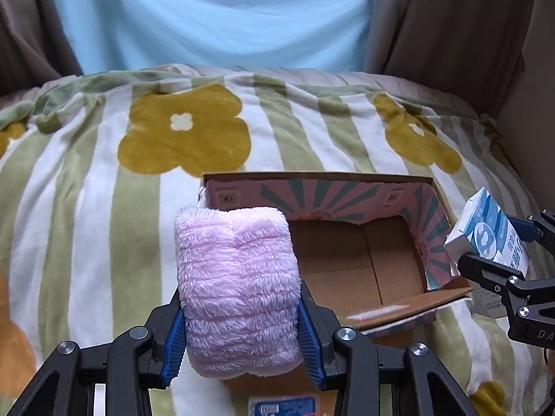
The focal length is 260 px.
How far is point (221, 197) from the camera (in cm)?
30.0
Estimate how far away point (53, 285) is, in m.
0.28
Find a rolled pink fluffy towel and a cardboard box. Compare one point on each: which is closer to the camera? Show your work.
Rolled pink fluffy towel: at (237, 287), depth ≈ 9.4 cm
Cardboard box: at (396, 266), depth ≈ 32.4 cm
Compare the depths: 9.4 < 32.4
Answer: rolled pink fluffy towel
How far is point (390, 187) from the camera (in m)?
0.29
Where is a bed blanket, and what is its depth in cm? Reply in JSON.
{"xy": [78, 184], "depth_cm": 35.7}
